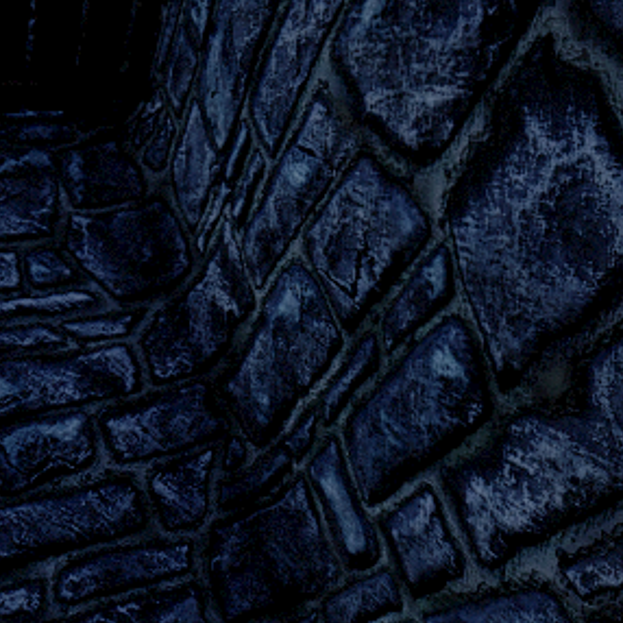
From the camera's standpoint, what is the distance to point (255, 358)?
4.00 meters

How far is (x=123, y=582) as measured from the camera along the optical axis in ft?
12.3

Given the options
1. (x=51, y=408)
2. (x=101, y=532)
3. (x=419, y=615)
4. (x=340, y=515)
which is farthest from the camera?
(x=51, y=408)

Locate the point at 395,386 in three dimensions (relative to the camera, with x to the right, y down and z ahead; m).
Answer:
(0.34, 0.30, 2.86)

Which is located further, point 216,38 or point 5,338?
point 5,338

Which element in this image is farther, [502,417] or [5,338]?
[5,338]

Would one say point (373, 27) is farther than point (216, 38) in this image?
No

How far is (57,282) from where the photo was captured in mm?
4565

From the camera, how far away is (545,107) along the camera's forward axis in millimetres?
2033

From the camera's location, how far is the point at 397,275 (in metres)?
2.75

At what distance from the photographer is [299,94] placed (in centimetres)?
321

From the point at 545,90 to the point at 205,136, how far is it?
8.52 feet

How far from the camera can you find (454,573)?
8.83 feet

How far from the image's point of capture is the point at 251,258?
388 centimetres

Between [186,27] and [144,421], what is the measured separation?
2.44 meters

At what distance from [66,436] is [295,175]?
80.6 inches

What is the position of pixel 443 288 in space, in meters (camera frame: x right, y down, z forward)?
(0.48, -0.09, 2.53)

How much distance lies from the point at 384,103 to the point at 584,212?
101 centimetres

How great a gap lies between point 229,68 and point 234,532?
2.62 meters

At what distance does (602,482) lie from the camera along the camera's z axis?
2040mm

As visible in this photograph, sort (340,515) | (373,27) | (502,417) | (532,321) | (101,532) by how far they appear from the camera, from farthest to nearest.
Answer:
(101,532) > (340,515) > (373,27) > (502,417) > (532,321)

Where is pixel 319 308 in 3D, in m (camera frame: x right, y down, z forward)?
(0.04, -0.02, 3.31)

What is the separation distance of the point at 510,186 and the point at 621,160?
1.30ft
